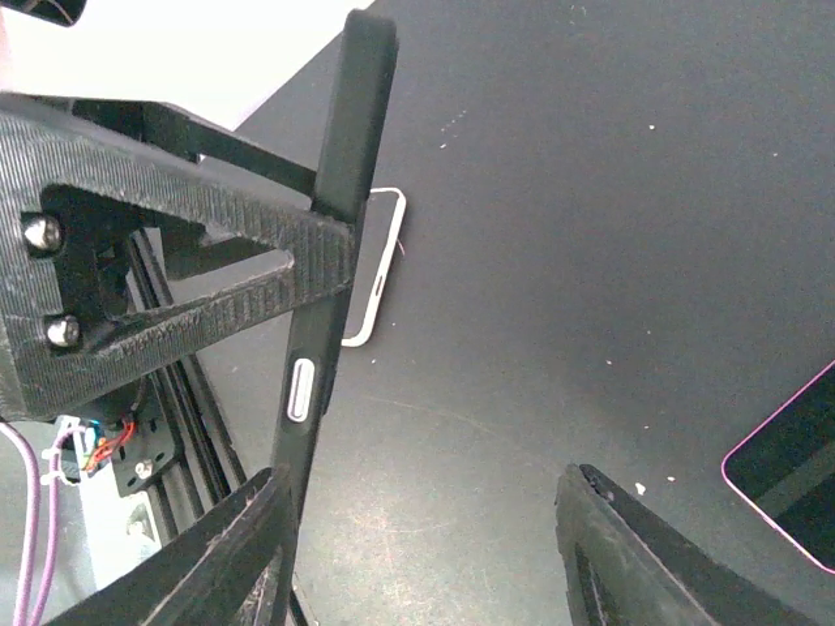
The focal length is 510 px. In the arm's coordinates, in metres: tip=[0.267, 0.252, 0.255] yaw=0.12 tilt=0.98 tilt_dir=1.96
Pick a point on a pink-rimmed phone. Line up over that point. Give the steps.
Pink-rimmed phone: pixel (789, 457)
Spot straight below the gripper: (583, 549)
Gap right in the image ≈ 0.113 m
Gap up in the image ≈ 0.043 m
Image right, in the arm's axes = (cos(yaw), sin(yaw)) = (cos(0.12), sin(0.12)) = (0.993, 0.120)
Image up, in the arm's axes = (-sin(yaw), cos(yaw)) = (-0.120, 0.993)
Move = gap right × image right + gap up × image up = 0.113 × (0.993, 0.120) + 0.043 × (-0.120, 0.993) = (0.107, 0.056) m
Goal = tip + move = (0.267, 0.252) + (0.107, 0.056) = (0.374, 0.308) m
Distance to move = √(0.107² + 0.056²) = 0.121 m
Lined up before moving (within 0.02 m)? 0.121 ≥ 0.02, so no
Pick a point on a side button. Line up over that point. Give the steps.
Side button: pixel (300, 389)
Spot straight below the gripper: (583, 549)
Gap right in the image ≈ -0.037 m
Gap up in the image ≈ 0.028 m
Image right, in the arm's axes = (cos(yaw), sin(yaw)) = (cos(0.12), sin(0.12)) = (0.993, 0.120)
Image up, in the arm's axes = (-sin(yaw), cos(yaw)) = (-0.120, 0.993)
Move = gap right × image right + gap up × image up = -0.037 × (0.993, 0.120) + 0.028 × (-0.120, 0.993) = (-0.040, 0.023) m
Goal = tip + move = (0.267, 0.252) + (-0.040, 0.023) = (0.227, 0.275) m
Distance to move = √((-0.040)² + 0.023²) = 0.046 m
Lined up before moving (within 0.02 m)? 0.046 ≥ 0.02, so no
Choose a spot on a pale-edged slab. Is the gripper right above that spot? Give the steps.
Pale-edged slab: pixel (372, 274)
Spot straight below the gripper: (583, 549)
Gap right in the image ≈ -0.142 m
Gap up in the image ≈ 0.217 m
Image right, in the arm's axes = (cos(yaw), sin(yaw)) = (cos(0.12), sin(0.12)) = (0.993, 0.120)
Image up, in the arm's axes = (-sin(yaw), cos(yaw)) = (-0.120, 0.993)
Move = gap right × image right + gap up × image up = -0.142 × (0.993, 0.120) + 0.217 × (-0.120, 0.993) = (-0.167, 0.198) m
Goal = tip + move = (0.267, 0.252) + (-0.167, 0.198) = (0.100, 0.450) m
Distance to move = √((-0.167)² + 0.198²) = 0.259 m
Lined up (within 0.02 m)? 0.259 ≥ 0.02, so no
